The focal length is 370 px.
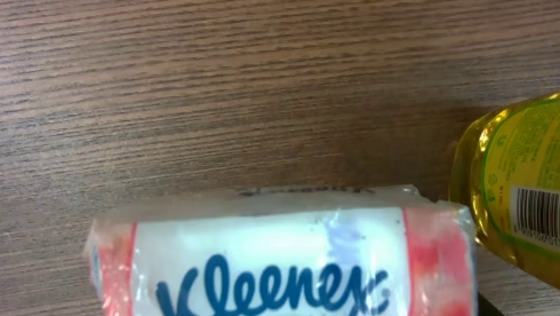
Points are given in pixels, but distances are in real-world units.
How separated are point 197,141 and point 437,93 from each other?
10.5cm

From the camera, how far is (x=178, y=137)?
16.0 centimetres

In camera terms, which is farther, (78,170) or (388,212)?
(78,170)

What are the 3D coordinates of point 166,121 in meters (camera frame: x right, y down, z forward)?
(-0.047, -0.015, 0.160)

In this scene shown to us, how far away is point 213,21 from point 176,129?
0.048 m

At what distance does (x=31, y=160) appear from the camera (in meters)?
0.162

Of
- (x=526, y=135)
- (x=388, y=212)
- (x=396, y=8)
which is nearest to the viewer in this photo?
(x=388, y=212)

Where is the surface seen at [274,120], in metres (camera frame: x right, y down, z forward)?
(-0.002, -0.016, 0.159)

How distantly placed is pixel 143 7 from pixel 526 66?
167 mm

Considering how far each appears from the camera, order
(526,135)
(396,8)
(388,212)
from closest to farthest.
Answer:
(388,212), (526,135), (396,8)

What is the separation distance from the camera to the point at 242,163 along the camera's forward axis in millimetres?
160

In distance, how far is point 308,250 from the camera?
0.053 meters

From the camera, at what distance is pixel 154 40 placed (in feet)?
0.525

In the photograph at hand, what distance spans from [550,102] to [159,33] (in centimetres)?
14.9

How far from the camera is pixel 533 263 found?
0.356ft

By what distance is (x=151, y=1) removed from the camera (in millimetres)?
160

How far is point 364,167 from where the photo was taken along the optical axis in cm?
15.9

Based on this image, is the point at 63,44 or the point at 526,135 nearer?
the point at 526,135

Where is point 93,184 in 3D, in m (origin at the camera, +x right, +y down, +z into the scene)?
(-0.078, 0.011, 0.161)

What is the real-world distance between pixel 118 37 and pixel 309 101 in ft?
0.275

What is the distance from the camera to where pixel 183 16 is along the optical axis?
15.9 cm

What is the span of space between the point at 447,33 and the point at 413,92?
0.030 metres
